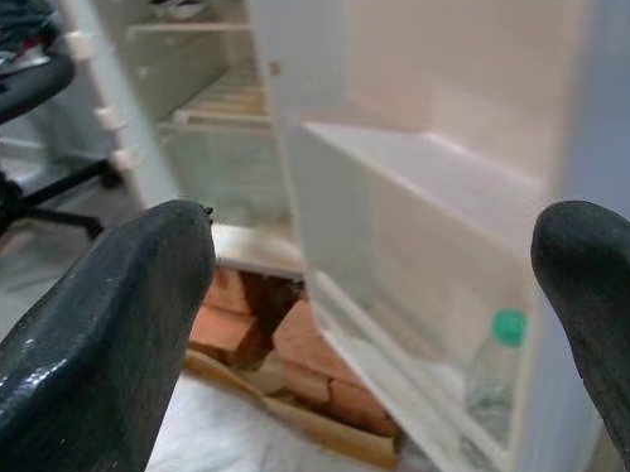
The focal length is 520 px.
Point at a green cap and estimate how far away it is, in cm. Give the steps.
Position in the image: (508, 322)
Endpoints: (505, 345), (511, 309)
Size in pixels = √((511 − 505)² + (345 − 309)²) = 36 px
Physical size ≈ 3.1 cm
Depth = focal length × physical size / size in pixels = 520 × 3.1 / 36 = 44.8 cm
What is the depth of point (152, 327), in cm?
7.2
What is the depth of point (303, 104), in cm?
54.6
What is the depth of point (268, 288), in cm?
108.5
